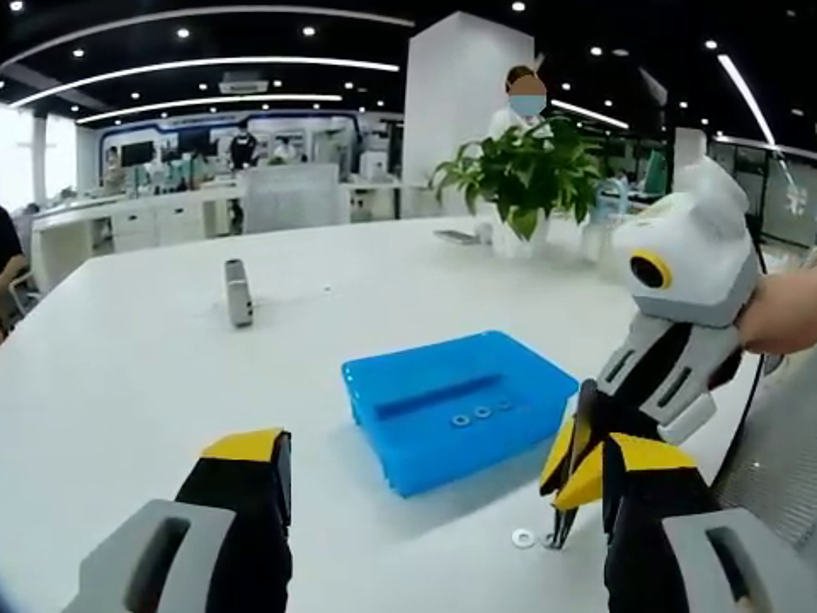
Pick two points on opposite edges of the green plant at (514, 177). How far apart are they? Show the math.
Actual size ≈ 22.4 cm
Opposite edges: (501, 136), (533, 232)
Size in the image = √((533 − 501)² + (232 − 136)²) = 101 px
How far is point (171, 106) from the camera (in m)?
3.715
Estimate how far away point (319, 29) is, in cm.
340.2
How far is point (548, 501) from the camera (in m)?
0.211
